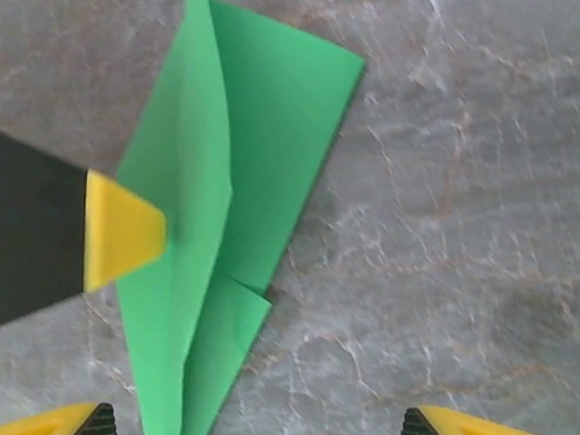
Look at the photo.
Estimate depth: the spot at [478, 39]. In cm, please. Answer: 19.2 centimetres
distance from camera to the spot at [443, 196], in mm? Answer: 187 millimetres
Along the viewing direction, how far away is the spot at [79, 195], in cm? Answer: 15.2 centimetres
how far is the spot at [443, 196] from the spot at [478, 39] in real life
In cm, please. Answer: 5.7 centimetres
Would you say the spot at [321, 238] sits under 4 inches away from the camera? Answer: No
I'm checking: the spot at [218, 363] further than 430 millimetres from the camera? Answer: No
